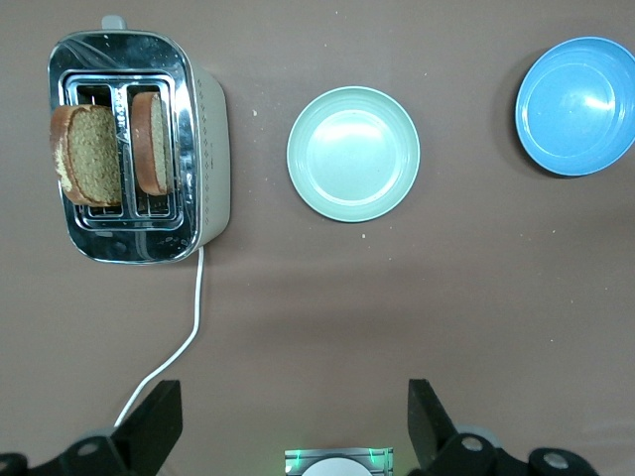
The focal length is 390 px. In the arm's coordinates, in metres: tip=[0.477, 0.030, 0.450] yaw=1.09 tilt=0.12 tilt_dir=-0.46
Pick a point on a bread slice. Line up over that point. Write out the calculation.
Bread slice: at (82, 129)
Where the gripper would land: (313, 221)
Offset right in the image: about -0.225 m
Offset up in the image: about 0.129 m
Image right, in the arm's axes = (cos(yaw), sin(yaw)) = (cos(1.09), sin(1.09)) = (0.462, 0.887)
Image up, in the arm's axes = (-sin(yaw), cos(yaw)) = (-0.887, 0.462)
Move = offset right * image right + offset up * image up = -0.225 * (0.462, 0.887) + 0.129 * (-0.887, 0.462) = (-0.218, -0.140) m
Goal = tip + move = (0.477, 0.030) + (-0.218, -0.140) = (0.259, -0.110) m
Length of the move = sqrt((-0.218)^2 + (-0.140)^2) = 0.259 m
Lined up already (within 0.02 m)? 0.259 >= 0.02, so no
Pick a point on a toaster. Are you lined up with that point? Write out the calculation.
Toaster: at (102, 66)
Where the gripper would land: (313, 221)
Offset right in the image: about -0.211 m
Offset up in the image: about 0.193 m
Image right, in the arm's axes = (cos(yaw), sin(yaw)) = (cos(1.09), sin(1.09)) = (0.462, 0.887)
Image up, in the arm's axes = (-sin(yaw), cos(yaw)) = (-0.887, 0.462)
Move = offset right * image right + offset up * image up = -0.211 * (0.462, 0.887) + 0.193 * (-0.887, 0.462) = (-0.269, -0.098) m
Goal = tip + move = (0.477, 0.030) + (-0.269, -0.098) = (0.208, -0.068) m
Length of the move = sqrt((-0.269)^2 + (-0.098)^2) = 0.286 m
Lined up (within 0.02 m)? 0.286 >= 0.02, so no
